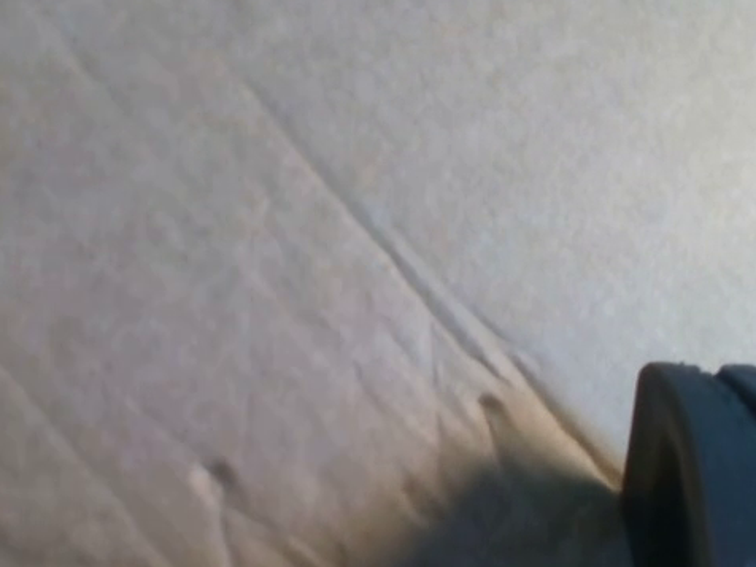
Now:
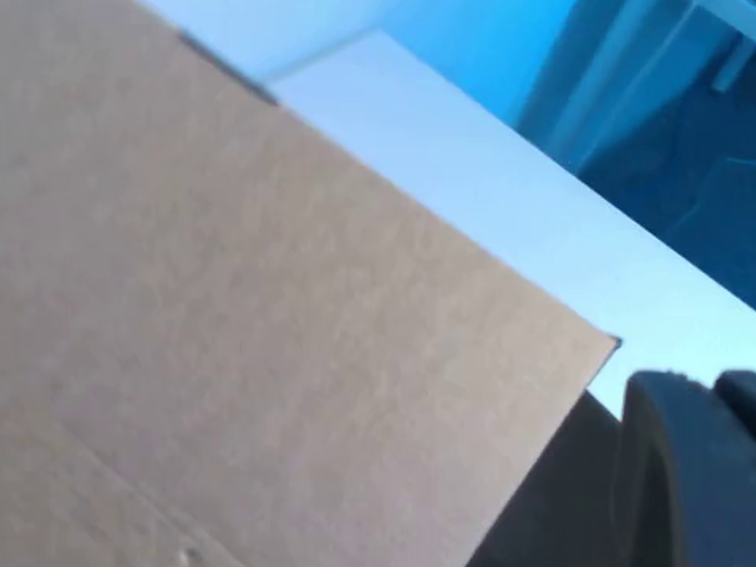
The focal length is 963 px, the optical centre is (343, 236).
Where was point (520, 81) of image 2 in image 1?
out of view
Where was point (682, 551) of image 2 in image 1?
on the gripper
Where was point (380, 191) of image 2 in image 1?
out of view
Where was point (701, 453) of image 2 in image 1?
on the gripper
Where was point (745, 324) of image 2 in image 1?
out of view
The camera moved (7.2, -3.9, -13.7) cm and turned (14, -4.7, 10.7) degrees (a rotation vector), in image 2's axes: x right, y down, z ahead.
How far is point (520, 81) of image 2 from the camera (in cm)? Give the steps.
In image 1: out of view, so can't triangulate
Estimated depth ≈ 115.1 cm
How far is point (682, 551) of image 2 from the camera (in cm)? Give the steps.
In image 1: it moves with the camera, so can't triangulate
Estimated depth ≈ 7.7 cm
